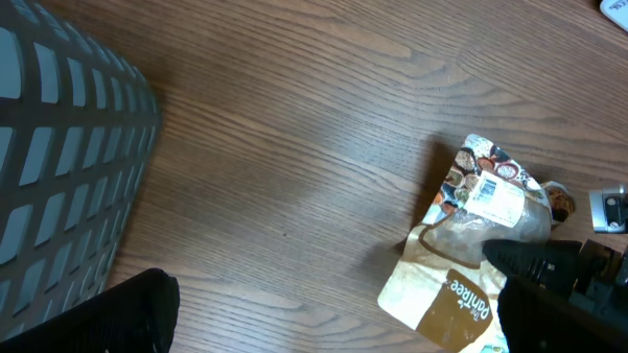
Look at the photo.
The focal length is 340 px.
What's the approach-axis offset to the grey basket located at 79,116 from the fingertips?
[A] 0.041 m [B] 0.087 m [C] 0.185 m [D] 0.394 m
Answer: [B]
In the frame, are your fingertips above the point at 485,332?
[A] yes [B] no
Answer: [A]
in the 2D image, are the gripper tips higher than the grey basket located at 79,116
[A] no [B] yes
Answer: [A]
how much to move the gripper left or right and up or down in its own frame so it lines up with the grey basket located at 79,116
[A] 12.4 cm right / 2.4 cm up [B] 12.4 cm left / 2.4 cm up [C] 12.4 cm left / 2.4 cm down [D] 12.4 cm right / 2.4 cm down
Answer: [B]
